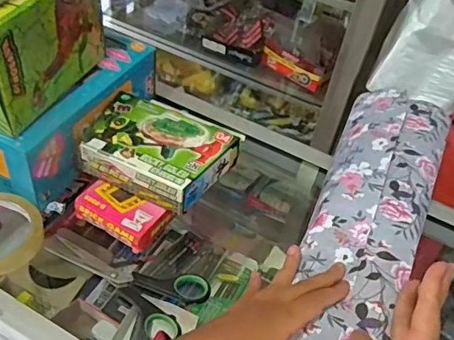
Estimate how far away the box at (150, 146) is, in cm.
50.5
